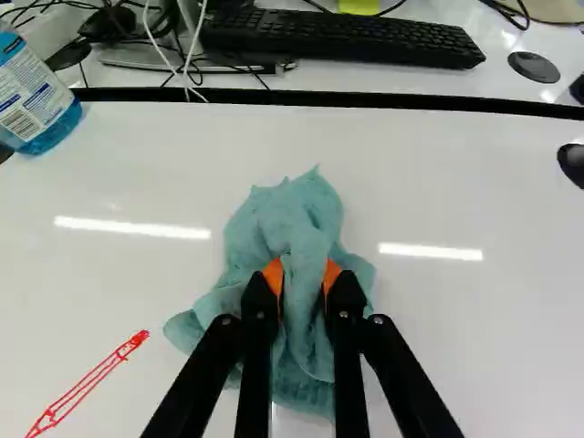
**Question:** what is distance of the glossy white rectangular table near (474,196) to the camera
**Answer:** 9.8 inches.

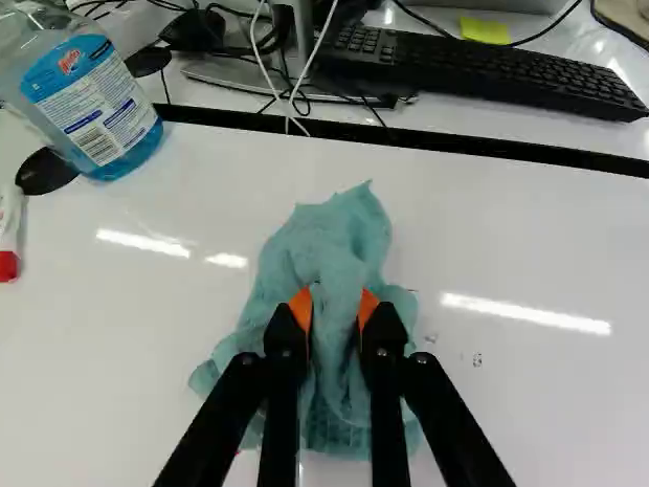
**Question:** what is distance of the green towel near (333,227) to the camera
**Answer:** 6.7 inches.

